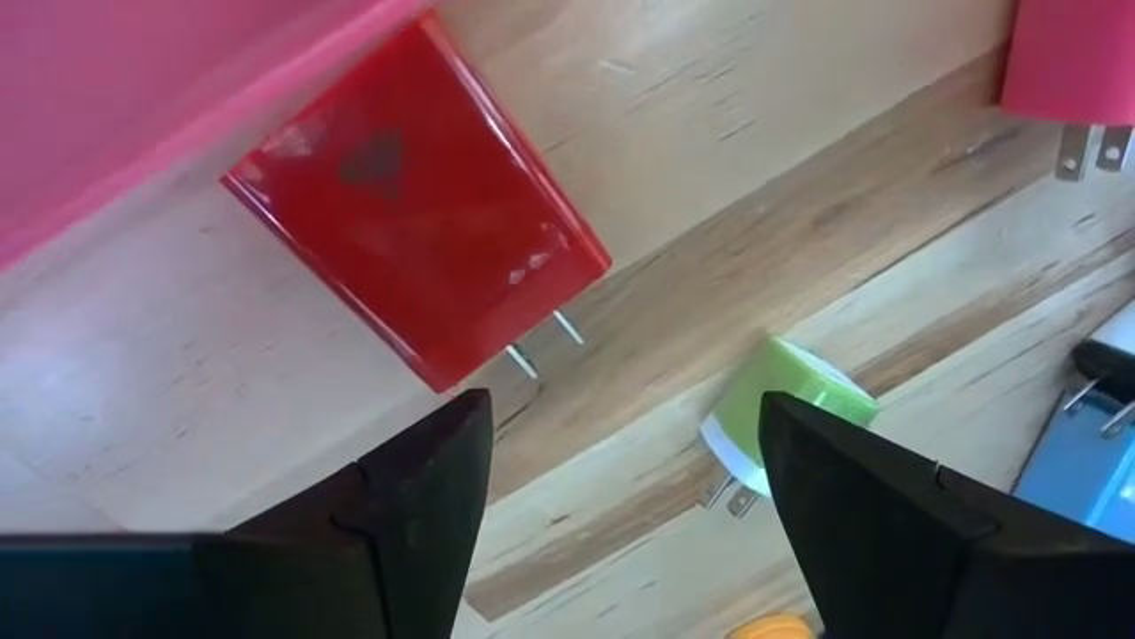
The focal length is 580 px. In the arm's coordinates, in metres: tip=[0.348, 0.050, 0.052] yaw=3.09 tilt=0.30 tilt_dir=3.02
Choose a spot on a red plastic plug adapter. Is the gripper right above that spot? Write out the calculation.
Red plastic plug adapter: at (399, 185)
Spot straight below the gripper: (561, 340)
Gap right in the picture ≈ -0.035 m
Gap up in the picture ≈ 0.044 m
Picture right, in the arm's axes = (cos(yaw), sin(yaw)) = (cos(3.09), sin(3.09)) = (-0.999, 0.052)
Picture up, in the arm's axes = (-sin(yaw), cos(yaw)) = (-0.052, -0.999)
Move = gap right × picture right + gap up × picture up = -0.035 × (-0.999, 0.052) + 0.044 × (-0.052, -0.999) = (0.033, -0.046) m
Target = tip + move = (0.348, 0.050) + (0.033, -0.046) = (0.381, 0.004) m
Distance to move = √(0.033² + (-0.046)²) = 0.057 m
Lined up (within 0.02 m)? 0.057 ≥ 0.02, so no
